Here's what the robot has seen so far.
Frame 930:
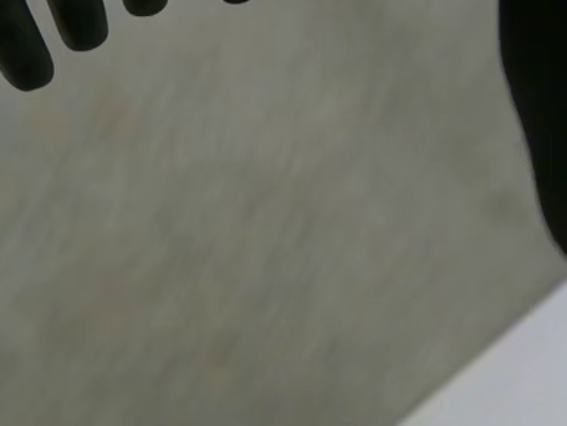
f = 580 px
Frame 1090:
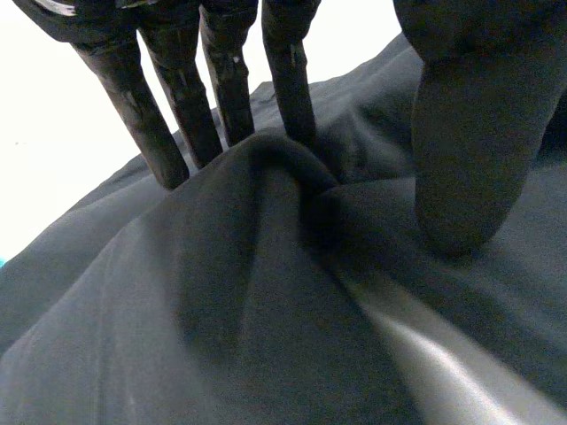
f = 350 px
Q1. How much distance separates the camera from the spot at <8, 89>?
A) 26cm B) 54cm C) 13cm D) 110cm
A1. B)

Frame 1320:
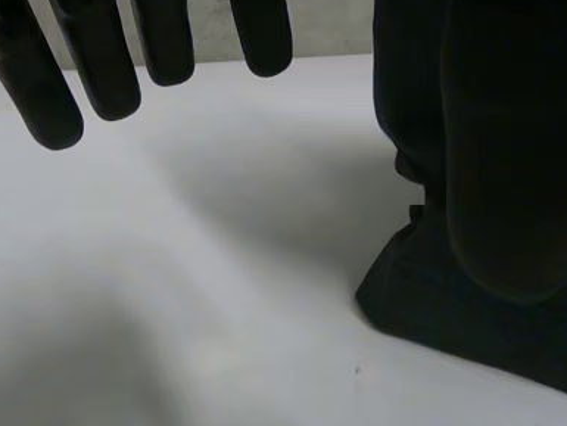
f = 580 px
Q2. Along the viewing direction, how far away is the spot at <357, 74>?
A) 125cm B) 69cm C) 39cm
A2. B)

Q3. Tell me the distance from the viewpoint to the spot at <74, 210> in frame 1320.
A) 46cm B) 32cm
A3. B)

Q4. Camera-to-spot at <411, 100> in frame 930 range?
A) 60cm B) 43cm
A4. A)

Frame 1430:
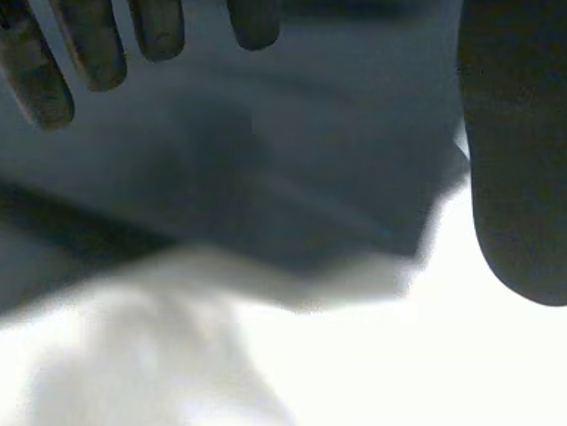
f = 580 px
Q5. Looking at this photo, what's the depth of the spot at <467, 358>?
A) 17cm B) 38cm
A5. B)

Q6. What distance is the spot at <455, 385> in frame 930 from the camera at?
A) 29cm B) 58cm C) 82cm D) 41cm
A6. B)

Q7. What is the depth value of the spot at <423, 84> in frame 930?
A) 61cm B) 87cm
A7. A)

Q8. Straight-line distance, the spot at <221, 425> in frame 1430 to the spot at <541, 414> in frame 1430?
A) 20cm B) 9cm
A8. A)

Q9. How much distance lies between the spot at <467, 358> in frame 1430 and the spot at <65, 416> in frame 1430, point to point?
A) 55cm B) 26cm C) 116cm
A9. B)

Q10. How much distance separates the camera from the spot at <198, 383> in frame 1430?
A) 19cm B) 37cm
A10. B)

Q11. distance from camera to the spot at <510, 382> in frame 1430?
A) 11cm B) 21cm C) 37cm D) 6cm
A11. C)

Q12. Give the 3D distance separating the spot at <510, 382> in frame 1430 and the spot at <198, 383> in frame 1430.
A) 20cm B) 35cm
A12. A)

